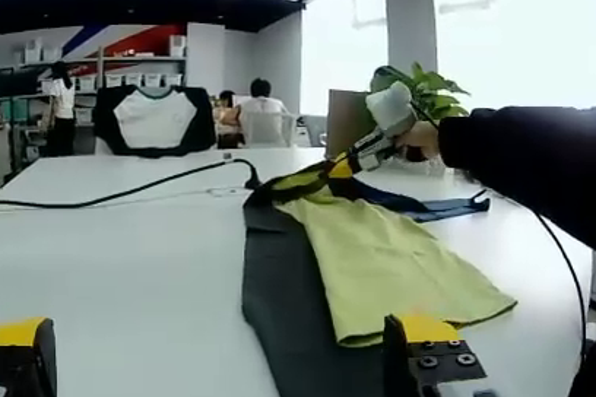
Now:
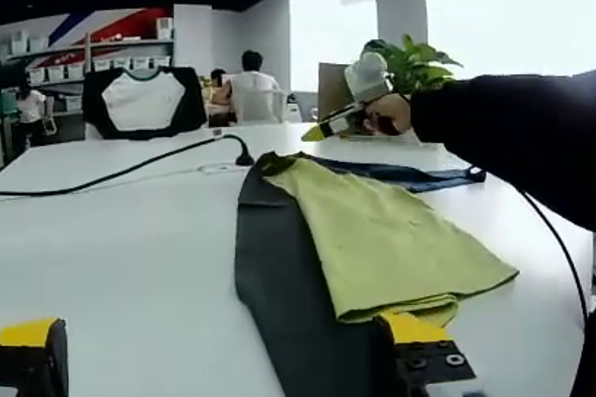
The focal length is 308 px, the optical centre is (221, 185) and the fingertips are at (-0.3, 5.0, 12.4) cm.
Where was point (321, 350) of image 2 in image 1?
[323, 370]
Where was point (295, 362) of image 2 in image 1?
[297, 381]
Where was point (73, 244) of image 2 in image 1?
[82, 260]
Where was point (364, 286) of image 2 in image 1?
[366, 312]
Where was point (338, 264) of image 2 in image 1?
[341, 291]
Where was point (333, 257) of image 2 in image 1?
[337, 283]
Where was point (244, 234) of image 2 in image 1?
[252, 258]
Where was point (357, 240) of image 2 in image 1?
[361, 267]
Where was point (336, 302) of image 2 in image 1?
[338, 327]
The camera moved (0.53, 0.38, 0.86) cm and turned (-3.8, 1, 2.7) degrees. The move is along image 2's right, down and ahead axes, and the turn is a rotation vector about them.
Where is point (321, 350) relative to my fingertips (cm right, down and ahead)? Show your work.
Same point in image 1: (323, 370)
Lens distortion: too large to triangulate
Estimated depth ≈ 15.7 cm
Right of the camera ≈ 5.9 cm
Down from the camera ≈ 9.8 cm
From the fingertips = (right, down, depth) - fingertips = (5.9, 9.8, 15.7) - (-0.3, 5.0, 12.4) = (6.2, 4.8, 3.3) cm
Would the fingertips close on that exact spot? no
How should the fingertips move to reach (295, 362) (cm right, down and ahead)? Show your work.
Same point in image 1: (297, 381)
Lens distortion: too large to triangulate
Estimated depth ≈ 15.0 cm
Right of the camera ≈ 4.2 cm
Down from the camera ≈ 10.1 cm
From the fingertips = (right, down, depth) - fingertips = (4.2, 10.1, 15.0) - (-0.3, 5.0, 12.4) = (4.5, 5.1, 2.6) cm
Would the fingertips close on that exact spot? no
